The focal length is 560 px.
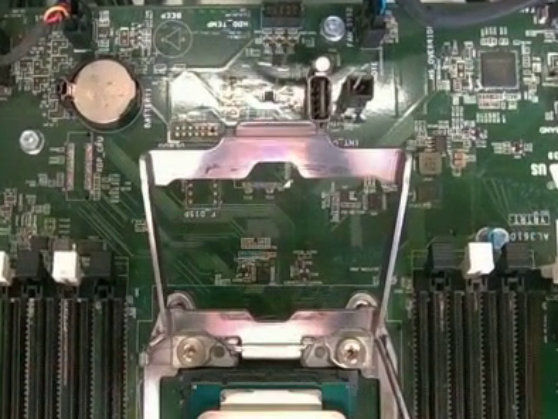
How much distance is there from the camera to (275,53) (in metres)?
0.18

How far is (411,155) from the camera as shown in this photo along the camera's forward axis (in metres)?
0.18

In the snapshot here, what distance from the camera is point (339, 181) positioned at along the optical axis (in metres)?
0.17

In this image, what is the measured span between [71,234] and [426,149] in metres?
0.11

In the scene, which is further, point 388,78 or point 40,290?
point 388,78

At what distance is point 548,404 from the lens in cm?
15.9

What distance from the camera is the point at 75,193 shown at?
17.1 cm

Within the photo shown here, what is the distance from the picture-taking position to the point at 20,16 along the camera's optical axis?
0.582 feet

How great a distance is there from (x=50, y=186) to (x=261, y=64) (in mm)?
76

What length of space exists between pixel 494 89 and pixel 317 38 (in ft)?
0.19

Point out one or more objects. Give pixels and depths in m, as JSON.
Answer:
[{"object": "cover", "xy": [278, 145], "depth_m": 0.175}]

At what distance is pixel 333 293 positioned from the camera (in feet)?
0.56

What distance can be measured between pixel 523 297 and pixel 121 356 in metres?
0.12

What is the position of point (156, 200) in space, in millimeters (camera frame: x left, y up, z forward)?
(38, 3, 172)

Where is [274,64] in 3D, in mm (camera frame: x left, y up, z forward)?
(2, 45, 180)

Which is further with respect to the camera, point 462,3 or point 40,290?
point 462,3

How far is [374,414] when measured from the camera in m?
0.17
